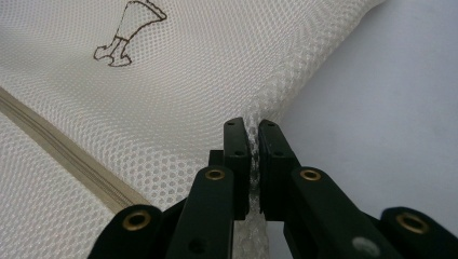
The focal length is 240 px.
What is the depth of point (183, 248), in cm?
4.7
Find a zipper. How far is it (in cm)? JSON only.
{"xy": [108, 188], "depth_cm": 12.1}
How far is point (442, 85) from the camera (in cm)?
15.0
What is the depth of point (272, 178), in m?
0.075
